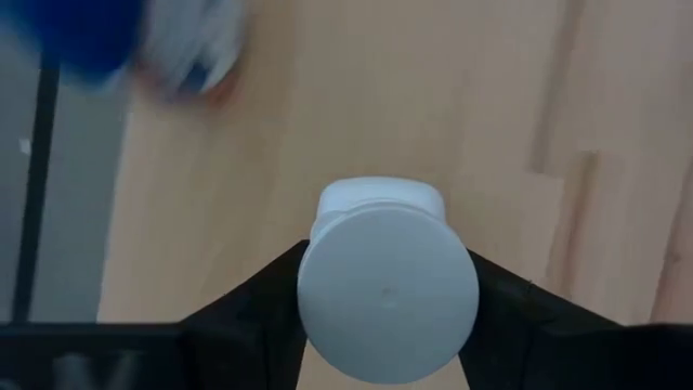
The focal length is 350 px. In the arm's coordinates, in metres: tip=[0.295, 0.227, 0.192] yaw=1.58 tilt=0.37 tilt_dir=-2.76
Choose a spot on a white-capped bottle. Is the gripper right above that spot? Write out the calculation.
White-capped bottle: at (387, 281)
Where the gripper would land: (381, 259)
Offset right in the image ≈ 0.003 m
Offset up in the image ≈ 0.001 m
Image right, in the arm's axes = (cos(yaw), sin(yaw)) = (cos(1.58), sin(1.58)) = (-0.009, 1.000)
Image up, in the arm's axes = (-sin(yaw), cos(yaw)) = (-1.000, -0.009)
Move = offset right × image right + offset up × image up = 0.003 × (-0.009, 1.000) + 0.001 × (-1.000, -0.009) = (-0.001, 0.003) m
Goal = tip + move = (0.295, 0.227) + (-0.001, 0.003) = (0.294, 0.230) m
Length of the move = √((-0.001)² + 0.003²) = 0.003 m
Lined up (within 0.02 m)? 0.003 < 0.02, so yes
